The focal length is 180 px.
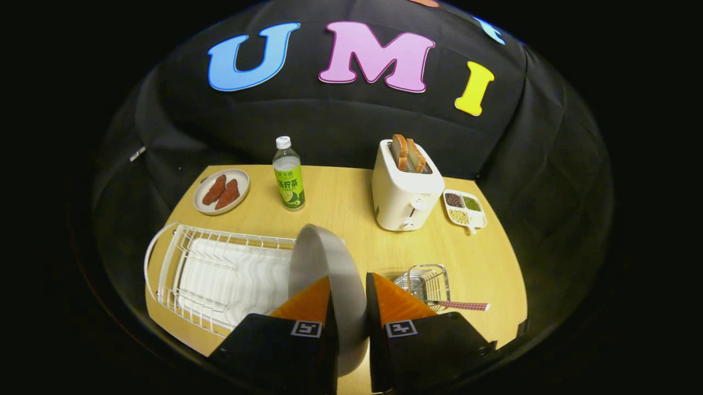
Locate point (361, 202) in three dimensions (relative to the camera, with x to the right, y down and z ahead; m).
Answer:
(0.013, -0.008, 0.483)

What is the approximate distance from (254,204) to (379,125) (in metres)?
0.475

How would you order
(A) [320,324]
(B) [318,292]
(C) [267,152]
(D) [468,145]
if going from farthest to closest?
(D) [468,145], (C) [267,152], (B) [318,292], (A) [320,324]

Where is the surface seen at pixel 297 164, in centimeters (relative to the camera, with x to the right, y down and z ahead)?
(-12.0, -9.5, 34.9)

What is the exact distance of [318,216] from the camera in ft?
1.408

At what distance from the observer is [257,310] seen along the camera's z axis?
235 mm

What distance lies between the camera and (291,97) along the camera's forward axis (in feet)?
1.364

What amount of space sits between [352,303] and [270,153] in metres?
0.628

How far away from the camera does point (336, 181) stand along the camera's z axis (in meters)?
0.535

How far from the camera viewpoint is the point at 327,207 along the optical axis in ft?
1.496

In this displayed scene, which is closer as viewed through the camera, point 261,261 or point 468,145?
point 261,261

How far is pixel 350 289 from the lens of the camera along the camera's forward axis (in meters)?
0.101

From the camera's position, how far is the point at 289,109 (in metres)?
0.447

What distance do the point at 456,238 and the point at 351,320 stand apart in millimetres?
437

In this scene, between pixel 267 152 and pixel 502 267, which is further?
pixel 267 152

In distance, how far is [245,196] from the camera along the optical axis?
43.4cm

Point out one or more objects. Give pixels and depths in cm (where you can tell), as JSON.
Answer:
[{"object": "plate", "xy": [324, 263]}, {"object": "small wire basket", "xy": [425, 282]}, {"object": "dish rack", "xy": [214, 269], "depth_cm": 27.3}, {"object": "spoon", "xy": [458, 305]}, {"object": "wooden table", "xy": [340, 203], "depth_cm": 47.1}]

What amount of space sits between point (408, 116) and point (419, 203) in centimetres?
38.7
